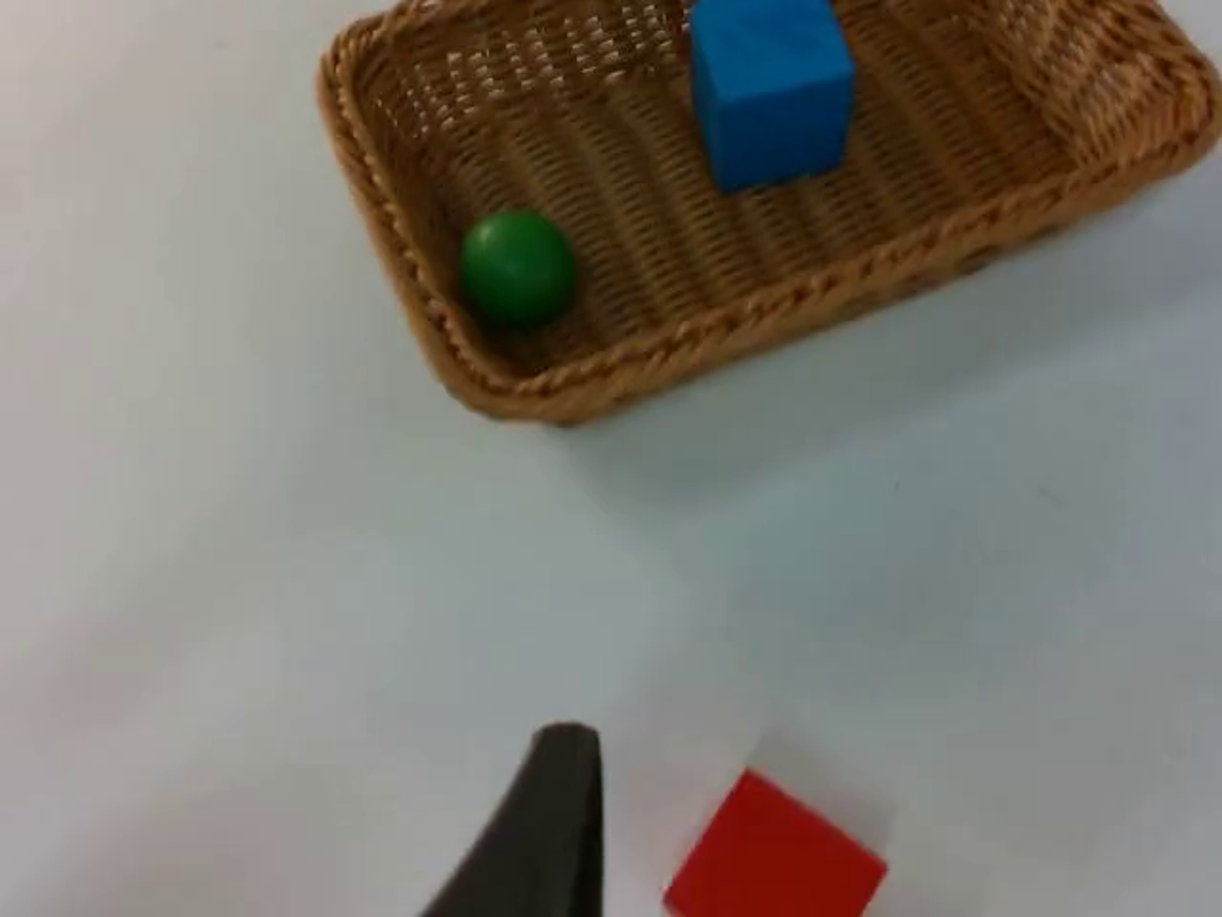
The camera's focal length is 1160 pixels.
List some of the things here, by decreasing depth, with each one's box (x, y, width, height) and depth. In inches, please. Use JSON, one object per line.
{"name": "brown wicker basket", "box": [319, 0, 903, 424], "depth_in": 19.1}
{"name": "blue block", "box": [689, 0, 166, 193], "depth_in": 16.7}
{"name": "green ball", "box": [462, 210, 115, 119], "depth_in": 16.5}
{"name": "red cube", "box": [664, 770, 222, 147], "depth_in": 13.3}

